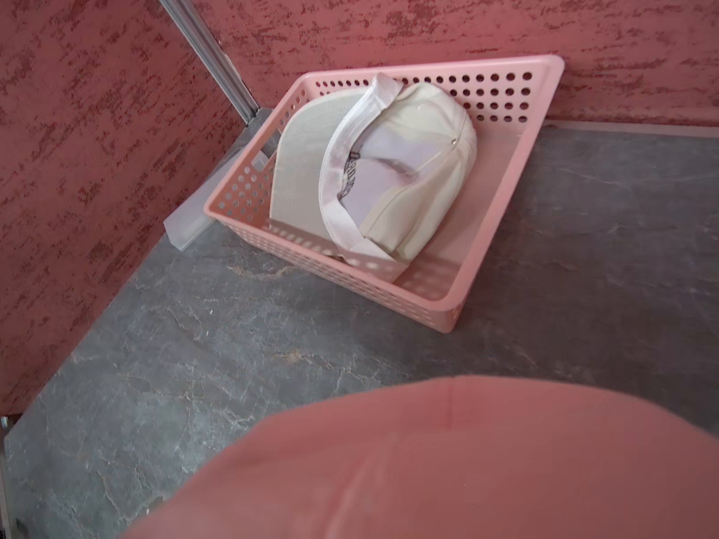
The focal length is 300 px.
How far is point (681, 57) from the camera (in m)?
0.263
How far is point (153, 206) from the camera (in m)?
0.621
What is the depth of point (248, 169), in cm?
42.7
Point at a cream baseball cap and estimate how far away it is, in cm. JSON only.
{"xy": [376, 150], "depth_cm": 37.0}
